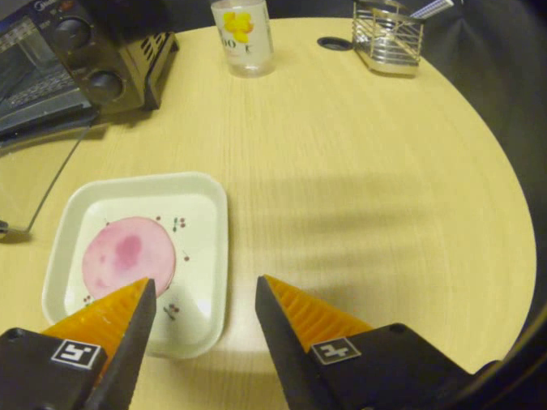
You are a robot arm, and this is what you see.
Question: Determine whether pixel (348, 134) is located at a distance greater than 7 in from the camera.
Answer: yes

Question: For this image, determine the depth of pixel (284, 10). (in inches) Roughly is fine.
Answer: Approximately 18 in.

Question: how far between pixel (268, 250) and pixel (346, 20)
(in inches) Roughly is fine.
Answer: About 21 in, straight-line.

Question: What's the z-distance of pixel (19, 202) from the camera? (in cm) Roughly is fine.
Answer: Pixel (19, 202) sits about 20 cm away.

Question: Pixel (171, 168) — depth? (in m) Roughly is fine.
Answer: About 0.22 m from the camera.

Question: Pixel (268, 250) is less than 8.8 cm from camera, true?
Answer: no

